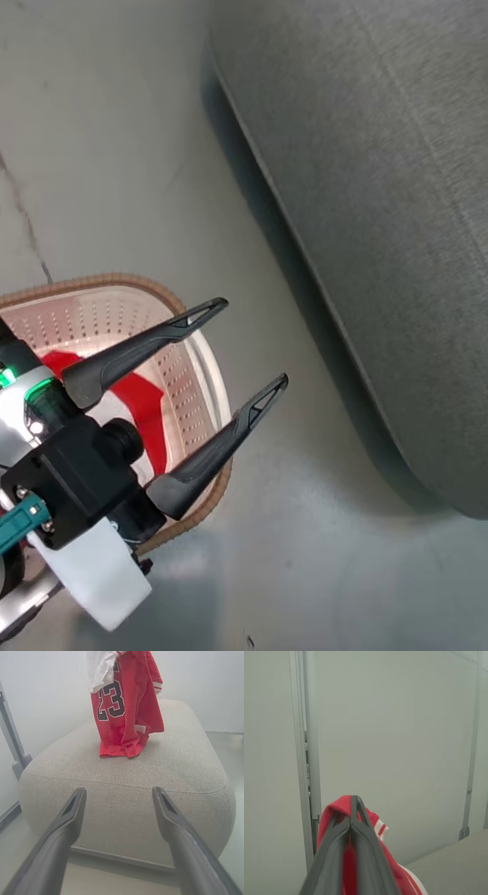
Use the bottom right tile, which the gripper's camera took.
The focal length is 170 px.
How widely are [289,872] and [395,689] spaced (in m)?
0.80

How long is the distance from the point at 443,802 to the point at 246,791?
0.94m

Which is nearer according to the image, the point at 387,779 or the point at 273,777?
the point at 273,777

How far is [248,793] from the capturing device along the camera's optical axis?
1.507ft

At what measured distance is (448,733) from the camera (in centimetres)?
89.2

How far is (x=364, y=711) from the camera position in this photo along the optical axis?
0.62 metres

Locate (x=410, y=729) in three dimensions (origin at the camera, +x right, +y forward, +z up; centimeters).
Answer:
(18.9, 75.4, 18.9)

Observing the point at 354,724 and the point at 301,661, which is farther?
the point at 354,724

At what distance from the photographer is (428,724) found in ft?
2.64

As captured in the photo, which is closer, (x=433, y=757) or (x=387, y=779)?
(x=387, y=779)

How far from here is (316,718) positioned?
1.753 feet

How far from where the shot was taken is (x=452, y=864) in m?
0.46

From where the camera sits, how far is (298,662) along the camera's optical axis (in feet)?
1.56

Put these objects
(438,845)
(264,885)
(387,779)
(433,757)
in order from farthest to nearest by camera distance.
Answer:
1. (438,845)
2. (433,757)
3. (387,779)
4. (264,885)

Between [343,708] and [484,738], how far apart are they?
2.793 ft

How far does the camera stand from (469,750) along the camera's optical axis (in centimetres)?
101.5

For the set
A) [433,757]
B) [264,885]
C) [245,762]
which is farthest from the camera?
[433,757]

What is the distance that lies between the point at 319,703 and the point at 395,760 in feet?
1.29

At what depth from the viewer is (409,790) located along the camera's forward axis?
2.691 feet

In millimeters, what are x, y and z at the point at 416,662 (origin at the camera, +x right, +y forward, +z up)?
(206, 707, 453)

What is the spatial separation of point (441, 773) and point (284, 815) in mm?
777

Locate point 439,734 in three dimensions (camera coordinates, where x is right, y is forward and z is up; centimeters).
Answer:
(35.3, 85.8, 18.9)

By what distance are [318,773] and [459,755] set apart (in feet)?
2.57
